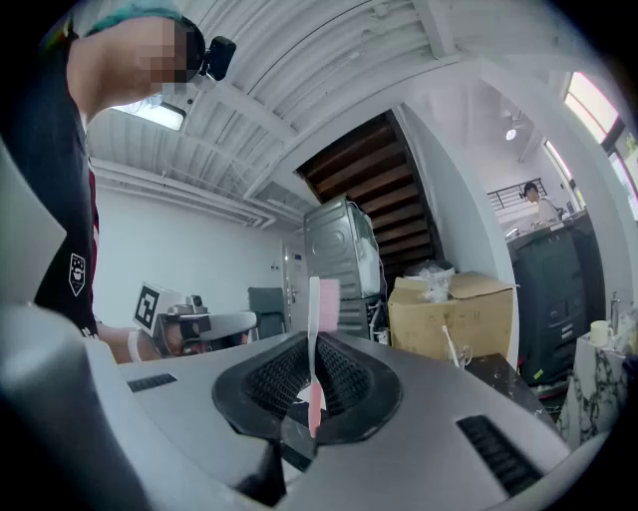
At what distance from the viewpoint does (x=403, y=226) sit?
204.3cm

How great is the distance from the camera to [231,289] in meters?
2.025

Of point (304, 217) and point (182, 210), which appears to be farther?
point (182, 210)

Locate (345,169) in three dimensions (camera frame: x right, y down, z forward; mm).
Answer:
(327, -1056, 1708)

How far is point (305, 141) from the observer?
1304 millimetres

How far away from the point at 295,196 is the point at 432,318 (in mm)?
2304

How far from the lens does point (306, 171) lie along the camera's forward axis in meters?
1.807

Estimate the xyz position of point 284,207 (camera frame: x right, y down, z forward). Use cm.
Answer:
(-53.4, -73.4, 224.8)

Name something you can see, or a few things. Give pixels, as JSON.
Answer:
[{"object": "pink toothbrush", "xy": [315, 397]}]

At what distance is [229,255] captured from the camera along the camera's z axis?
2148 mm

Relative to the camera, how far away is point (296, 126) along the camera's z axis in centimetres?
131.6

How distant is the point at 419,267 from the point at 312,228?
111.3 cm

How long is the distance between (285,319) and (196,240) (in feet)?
6.082

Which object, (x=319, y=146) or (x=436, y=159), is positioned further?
(x=319, y=146)

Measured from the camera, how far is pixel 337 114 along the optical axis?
1052 millimetres

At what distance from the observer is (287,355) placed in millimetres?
80

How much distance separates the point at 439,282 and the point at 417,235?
179.7 centimetres

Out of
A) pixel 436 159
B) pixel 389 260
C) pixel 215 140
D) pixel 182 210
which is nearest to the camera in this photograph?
pixel 436 159
